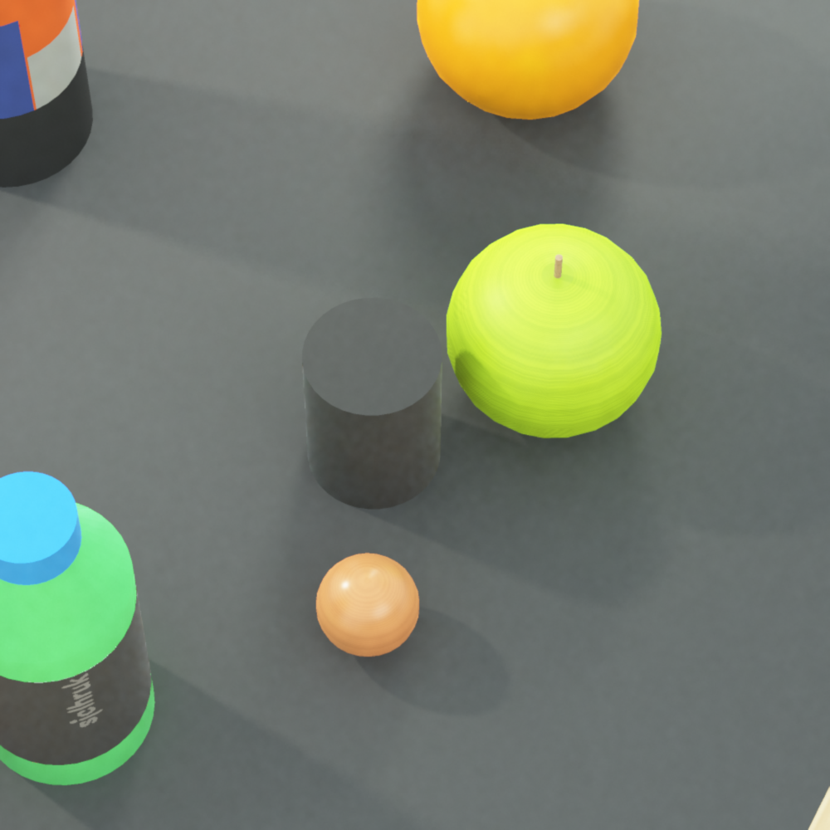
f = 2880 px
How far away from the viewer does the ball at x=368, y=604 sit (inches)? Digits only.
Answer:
35.8
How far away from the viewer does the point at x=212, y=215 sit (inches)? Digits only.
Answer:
40.4
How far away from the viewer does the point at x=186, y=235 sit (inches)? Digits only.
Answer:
40.2
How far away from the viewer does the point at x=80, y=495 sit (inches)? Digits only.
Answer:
38.0
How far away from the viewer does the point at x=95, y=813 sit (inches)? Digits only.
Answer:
35.6
